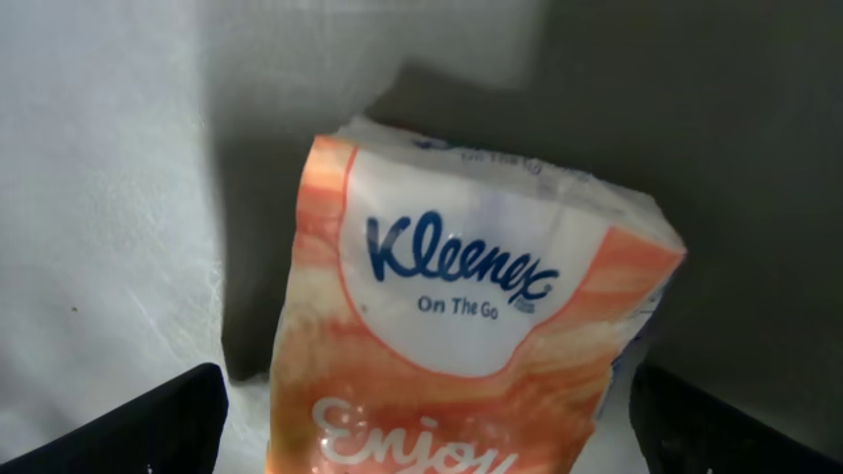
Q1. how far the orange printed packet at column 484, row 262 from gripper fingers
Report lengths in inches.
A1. 1.8 inches.

